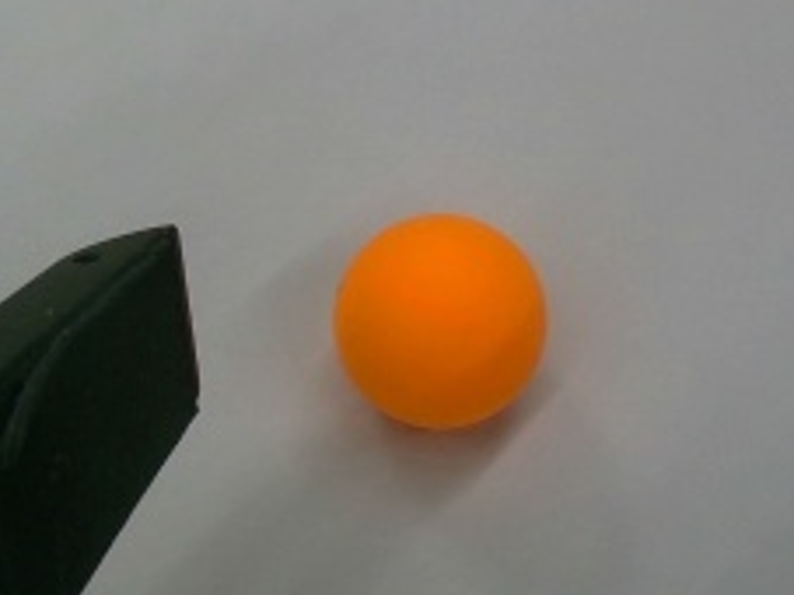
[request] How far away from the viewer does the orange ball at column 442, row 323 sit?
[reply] 13.3 centimeters
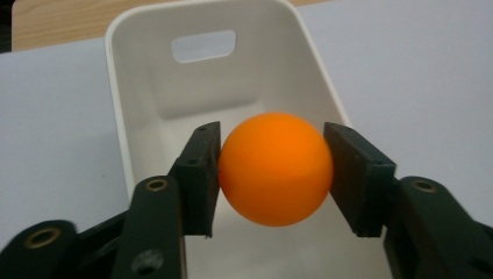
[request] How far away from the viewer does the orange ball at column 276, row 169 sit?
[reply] 8.2 centimeters
